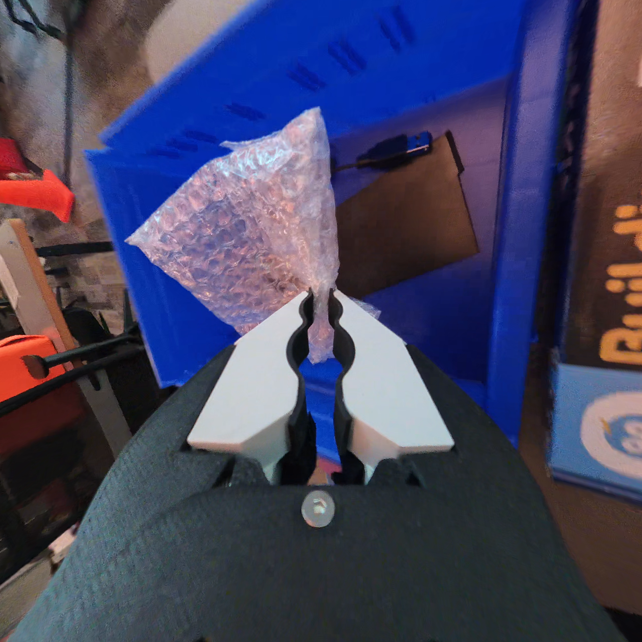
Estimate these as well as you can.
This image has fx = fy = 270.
what is distance of the dark flat card seen at (406, 222) to the camera
Measure in mm. Format: JSON

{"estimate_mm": 188}

the open blue plastic bin seen at (514, 215) further than 300 mm from cam
Format: JSON

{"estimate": false}

What's the range from the camera to the spot at (217, 284) (mm)? Format: JSON

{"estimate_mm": 142}

How far is it from the dark flat card seen at (406, 222) over to the spot at (217, 284) (mm)? Format: JSON

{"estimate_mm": 133}

How far away does the spot at (76, 246) sit from the point where this was shot (mm)? Format: JSON

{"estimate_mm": 1318}

What's the range from the camera to the spot at (278, 2) (mm)? Format: JSON

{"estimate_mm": 97}

Relative to the camera, is the spot at (405, 572) farther off than the spot at (430, 119)? Format: JSON

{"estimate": false}

Depth estimate for the spot at (398, 501), please. Measure in mm. Format: JSON

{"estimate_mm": 50}

